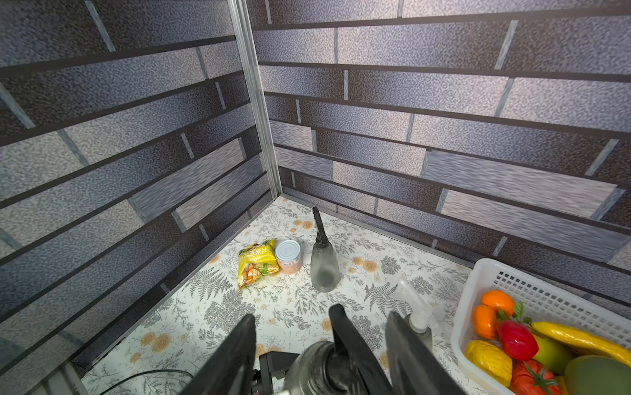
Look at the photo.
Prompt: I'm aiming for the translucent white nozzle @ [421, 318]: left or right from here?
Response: right

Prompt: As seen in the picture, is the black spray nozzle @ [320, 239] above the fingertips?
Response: yes

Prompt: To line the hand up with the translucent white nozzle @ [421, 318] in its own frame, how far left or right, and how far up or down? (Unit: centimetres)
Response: right 17.6cm, down 25.3cm

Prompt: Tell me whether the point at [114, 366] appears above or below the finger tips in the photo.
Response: below

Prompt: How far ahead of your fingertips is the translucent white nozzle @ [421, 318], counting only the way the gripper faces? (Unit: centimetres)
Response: 19.4cm

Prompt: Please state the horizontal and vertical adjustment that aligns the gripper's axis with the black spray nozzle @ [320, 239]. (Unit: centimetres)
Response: right 0.2cm, down 22.6cm

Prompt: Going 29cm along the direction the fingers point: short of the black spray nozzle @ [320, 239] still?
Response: yes

